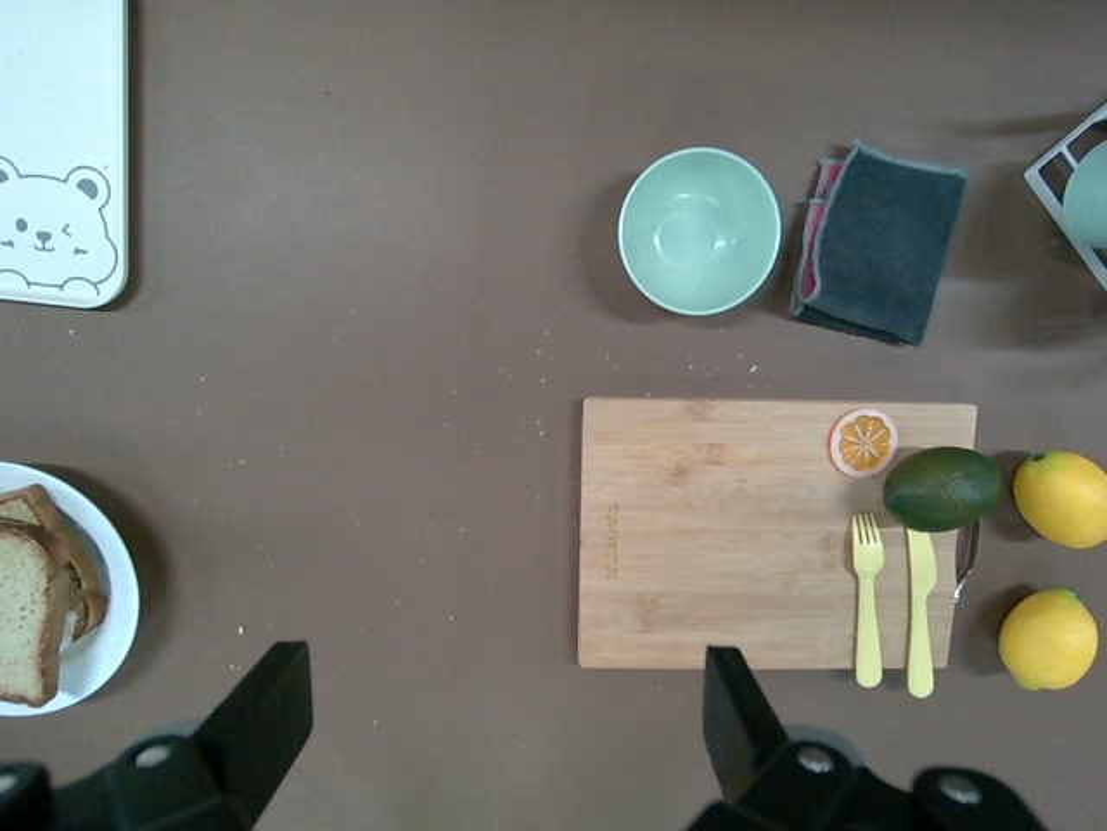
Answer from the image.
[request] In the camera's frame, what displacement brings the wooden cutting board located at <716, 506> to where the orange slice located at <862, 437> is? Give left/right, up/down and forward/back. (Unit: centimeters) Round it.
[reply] 12 cm to the right, then 6 cm up, then 1 cm back
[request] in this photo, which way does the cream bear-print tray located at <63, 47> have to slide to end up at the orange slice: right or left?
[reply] right
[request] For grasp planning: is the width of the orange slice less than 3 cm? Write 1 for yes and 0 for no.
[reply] 0
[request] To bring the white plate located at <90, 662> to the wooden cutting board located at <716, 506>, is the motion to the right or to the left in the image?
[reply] right
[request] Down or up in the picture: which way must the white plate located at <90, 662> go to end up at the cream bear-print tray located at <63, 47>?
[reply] up
